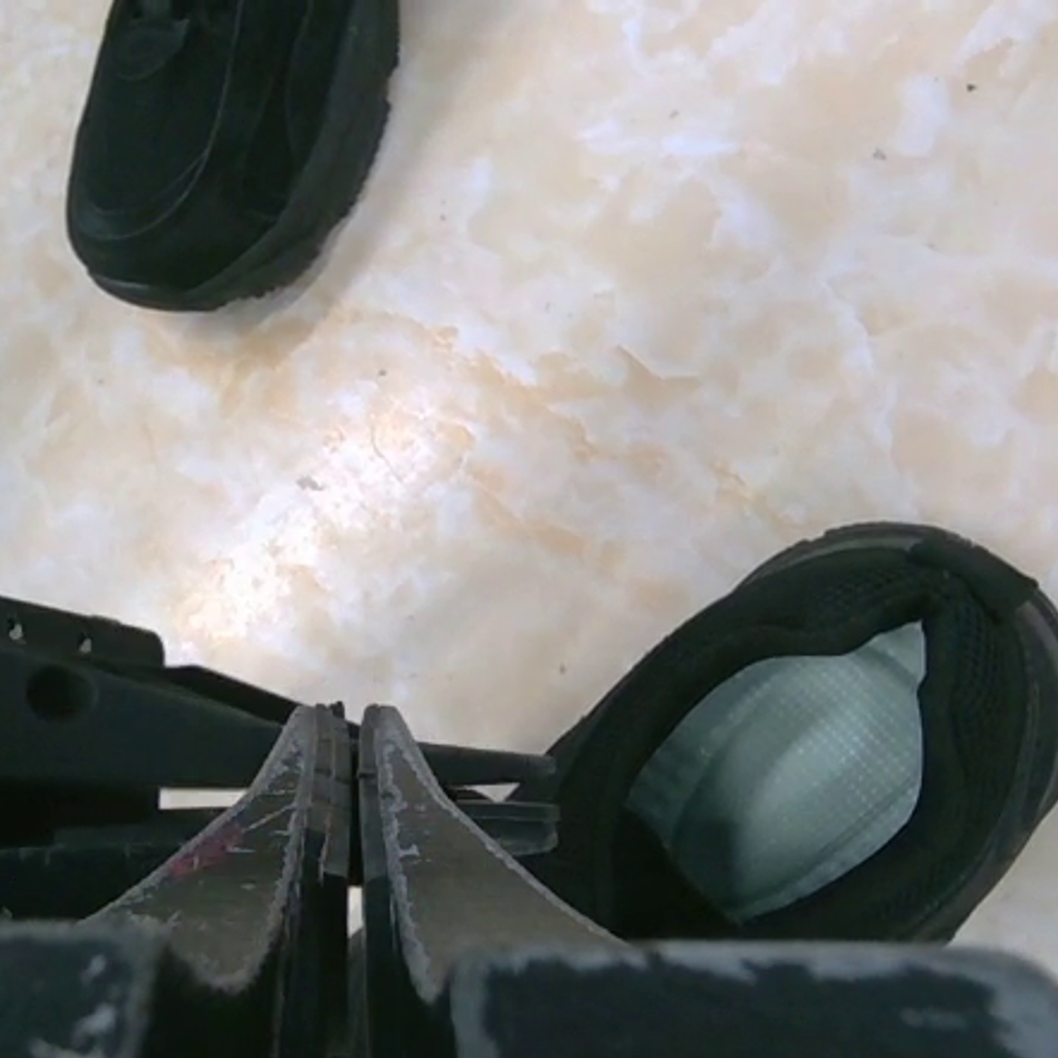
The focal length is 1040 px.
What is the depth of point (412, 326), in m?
0.352
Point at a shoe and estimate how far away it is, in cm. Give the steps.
Pixel: (235, 106)
Endpoints: (75, 155), (374, 155)
Apparent size = 374 - 75 = 299 px
True size: about 10.0 cm
Distance = focal length * true size / apparent size = 1040 * 10.0 / 299 = 34.8 cm
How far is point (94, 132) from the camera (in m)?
0.331
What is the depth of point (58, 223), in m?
0.415
